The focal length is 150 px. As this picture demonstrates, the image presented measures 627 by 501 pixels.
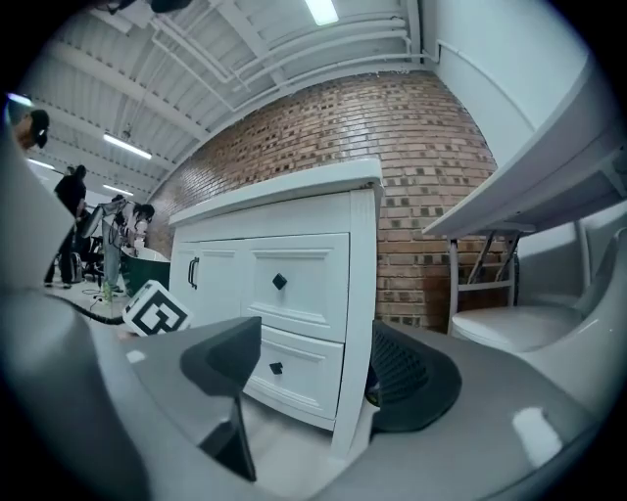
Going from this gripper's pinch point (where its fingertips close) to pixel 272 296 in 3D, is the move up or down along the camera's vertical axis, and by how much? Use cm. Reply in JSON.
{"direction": "down", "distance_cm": 6.0}

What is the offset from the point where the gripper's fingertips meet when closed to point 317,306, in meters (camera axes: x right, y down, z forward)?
(0.014, 0.067, 0.186)

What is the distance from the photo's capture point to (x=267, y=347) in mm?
317

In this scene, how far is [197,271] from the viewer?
0.487m

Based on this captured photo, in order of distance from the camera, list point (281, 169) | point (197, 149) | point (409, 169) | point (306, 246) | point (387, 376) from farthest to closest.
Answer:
1. point (197, 149)
2. point (281, 169)
3. point (409, 169)
4. point (306, 246)
5. point (387, 376)

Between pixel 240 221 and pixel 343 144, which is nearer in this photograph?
pixel 240 221

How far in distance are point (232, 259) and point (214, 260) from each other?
10.7 centimetres

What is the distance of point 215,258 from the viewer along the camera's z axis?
0.443 metres

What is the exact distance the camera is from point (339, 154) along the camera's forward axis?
0.850m

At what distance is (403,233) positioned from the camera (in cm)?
66.1

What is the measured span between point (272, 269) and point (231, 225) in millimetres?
222

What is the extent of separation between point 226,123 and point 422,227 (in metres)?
2.762

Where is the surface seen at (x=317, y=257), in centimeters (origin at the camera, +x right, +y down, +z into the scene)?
(0.7, 1.9, 30.6)

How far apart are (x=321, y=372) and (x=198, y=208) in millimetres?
660

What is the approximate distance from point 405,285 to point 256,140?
1698 mm

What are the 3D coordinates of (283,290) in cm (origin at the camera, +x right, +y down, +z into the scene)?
(-7.1, 9.5, 32.7)

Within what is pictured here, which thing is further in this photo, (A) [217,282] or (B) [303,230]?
(A) [217,282]

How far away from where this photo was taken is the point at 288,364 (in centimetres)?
29.3

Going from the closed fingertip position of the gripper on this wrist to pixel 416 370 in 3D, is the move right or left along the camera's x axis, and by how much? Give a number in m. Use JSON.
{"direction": "right", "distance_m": 0.051}

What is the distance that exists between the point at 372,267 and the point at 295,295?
0.172 meters

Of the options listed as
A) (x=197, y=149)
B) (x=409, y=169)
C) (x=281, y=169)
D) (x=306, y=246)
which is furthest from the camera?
(x=197, y=149)

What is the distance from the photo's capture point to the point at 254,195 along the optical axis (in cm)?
35.9

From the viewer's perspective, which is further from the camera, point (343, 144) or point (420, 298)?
point (343, 144)

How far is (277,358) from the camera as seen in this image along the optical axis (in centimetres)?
30.4

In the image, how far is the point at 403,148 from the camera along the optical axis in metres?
0.702

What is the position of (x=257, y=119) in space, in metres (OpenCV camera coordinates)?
(-0.654, -1.468, 1.305)

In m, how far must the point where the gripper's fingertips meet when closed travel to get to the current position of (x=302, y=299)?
0.210
